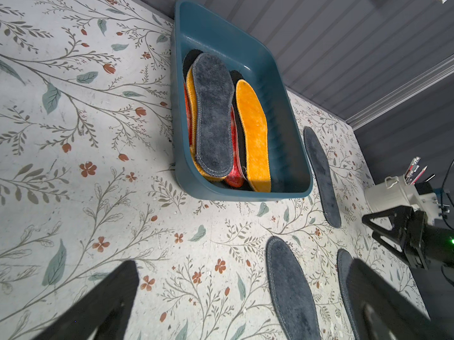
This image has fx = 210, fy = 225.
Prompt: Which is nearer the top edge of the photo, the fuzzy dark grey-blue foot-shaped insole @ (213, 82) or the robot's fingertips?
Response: the fuzzy dark grey-blue foot-shaped insole @ (213, 82)

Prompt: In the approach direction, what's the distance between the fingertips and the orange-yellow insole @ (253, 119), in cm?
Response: approx. 32.8 centimetres

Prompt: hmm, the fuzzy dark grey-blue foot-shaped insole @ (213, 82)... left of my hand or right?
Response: left

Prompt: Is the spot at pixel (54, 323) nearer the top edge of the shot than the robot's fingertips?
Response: no

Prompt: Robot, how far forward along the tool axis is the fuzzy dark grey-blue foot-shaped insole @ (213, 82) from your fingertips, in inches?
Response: approx. 12.4 inches

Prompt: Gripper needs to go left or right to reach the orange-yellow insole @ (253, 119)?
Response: right

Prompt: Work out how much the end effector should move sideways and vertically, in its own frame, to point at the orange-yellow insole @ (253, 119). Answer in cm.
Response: right: 2.3 centimetres; down: 5.0 centimetres

